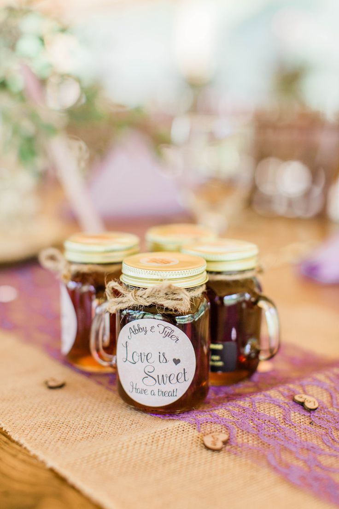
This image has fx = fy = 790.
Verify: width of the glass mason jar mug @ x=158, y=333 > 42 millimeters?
Yes
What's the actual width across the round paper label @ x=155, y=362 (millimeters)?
Roughly 50 millimeters
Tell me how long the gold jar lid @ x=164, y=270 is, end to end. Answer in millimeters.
Roughly 47 millimeters
